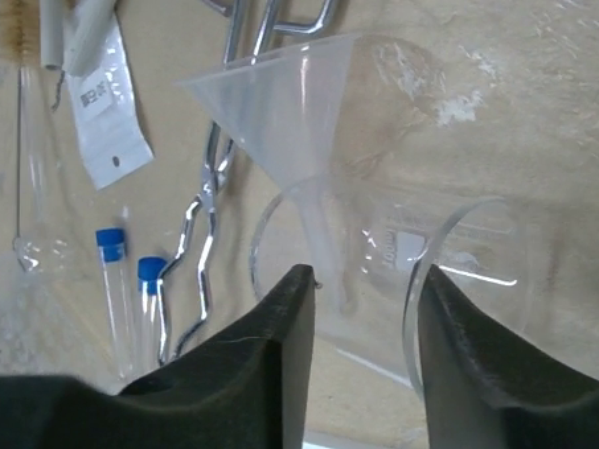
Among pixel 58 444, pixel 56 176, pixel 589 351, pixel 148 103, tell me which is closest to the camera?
pixel 58 444

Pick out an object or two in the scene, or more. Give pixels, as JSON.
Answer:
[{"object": "clear plastic funnel", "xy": [283, 94]}, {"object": "glass beaker", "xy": [488, 259]}]

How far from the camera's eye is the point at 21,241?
377mm

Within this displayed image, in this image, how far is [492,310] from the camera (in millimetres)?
179

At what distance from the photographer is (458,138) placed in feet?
0.587

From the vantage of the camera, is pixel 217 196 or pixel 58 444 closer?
pixel 58 444

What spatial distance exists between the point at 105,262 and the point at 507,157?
226 millimetres

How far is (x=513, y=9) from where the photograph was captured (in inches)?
6.32

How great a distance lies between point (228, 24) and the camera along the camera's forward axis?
0.797 ft

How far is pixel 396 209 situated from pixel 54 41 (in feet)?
0.722

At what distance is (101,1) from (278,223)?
15.0 cm

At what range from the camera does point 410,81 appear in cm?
18.8

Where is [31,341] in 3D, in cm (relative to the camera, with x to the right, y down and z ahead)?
(-18.1, 8.0, 41.7)

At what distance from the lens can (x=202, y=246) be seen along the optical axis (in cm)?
27.4

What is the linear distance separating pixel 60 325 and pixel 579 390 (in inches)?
14.55

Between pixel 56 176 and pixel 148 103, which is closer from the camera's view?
pixel 148 103

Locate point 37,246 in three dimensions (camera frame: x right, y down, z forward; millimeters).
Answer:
(-160, 13, 377)

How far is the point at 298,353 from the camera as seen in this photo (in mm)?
99
